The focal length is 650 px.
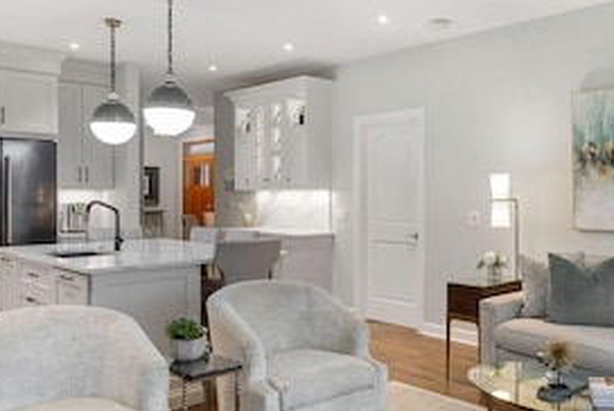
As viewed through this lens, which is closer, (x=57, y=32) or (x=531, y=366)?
(x=531, y=366)

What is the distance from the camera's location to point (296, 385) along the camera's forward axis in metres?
3.05

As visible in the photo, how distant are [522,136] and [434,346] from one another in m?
1.95

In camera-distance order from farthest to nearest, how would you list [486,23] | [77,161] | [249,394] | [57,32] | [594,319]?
1. [77,161]
2. [57,32]
3. [486,23]
4. [594,319]
5. [249,394]

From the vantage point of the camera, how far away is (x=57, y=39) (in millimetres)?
6320

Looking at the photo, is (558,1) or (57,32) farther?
(57,32)

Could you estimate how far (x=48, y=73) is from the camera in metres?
6.85

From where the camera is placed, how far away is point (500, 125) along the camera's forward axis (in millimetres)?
5223

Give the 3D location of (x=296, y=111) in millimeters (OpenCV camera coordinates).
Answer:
(-56, -1009, 7025)

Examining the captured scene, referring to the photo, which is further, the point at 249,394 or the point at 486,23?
the point at 486,23

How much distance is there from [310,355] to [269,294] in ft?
1.37

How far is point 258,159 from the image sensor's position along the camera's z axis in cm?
764

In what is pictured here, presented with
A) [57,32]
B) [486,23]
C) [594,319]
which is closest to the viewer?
[594,319]

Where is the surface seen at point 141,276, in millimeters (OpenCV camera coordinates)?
(-1008, 448, 4391)

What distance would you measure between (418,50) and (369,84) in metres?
0.75

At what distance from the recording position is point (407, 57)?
6101 mm

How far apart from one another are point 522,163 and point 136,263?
9.75ft

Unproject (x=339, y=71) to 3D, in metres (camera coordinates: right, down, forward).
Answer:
(0.40, -1.45, 6.96)

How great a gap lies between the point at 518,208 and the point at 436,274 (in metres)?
1.11

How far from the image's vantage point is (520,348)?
12.7 feet

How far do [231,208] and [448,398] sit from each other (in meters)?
4.93

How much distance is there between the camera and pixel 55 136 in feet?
22.4

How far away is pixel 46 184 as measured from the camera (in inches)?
263
